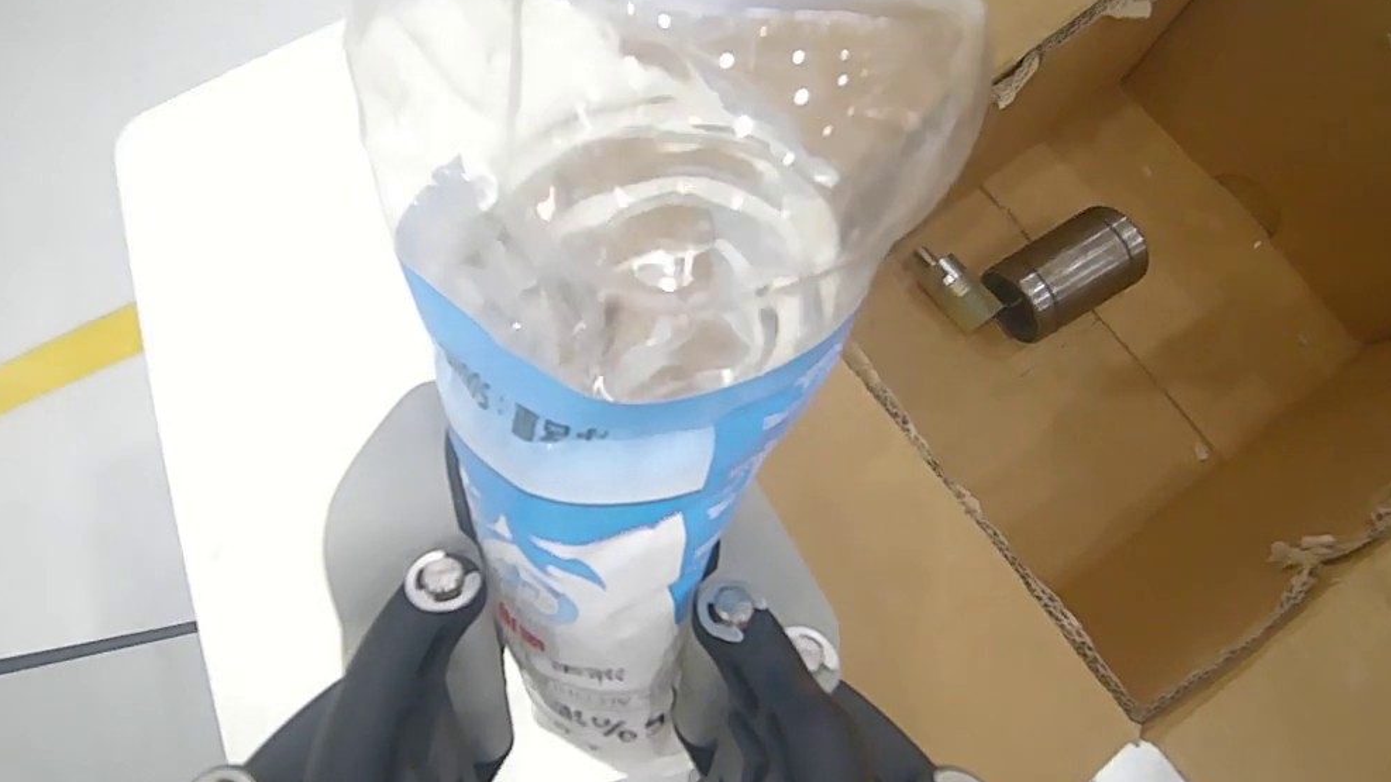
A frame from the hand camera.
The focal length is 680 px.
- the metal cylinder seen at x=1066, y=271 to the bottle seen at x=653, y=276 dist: 0.386 meters
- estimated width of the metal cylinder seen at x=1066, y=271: 0.049 meters
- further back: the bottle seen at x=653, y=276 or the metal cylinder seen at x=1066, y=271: The metal cylinder
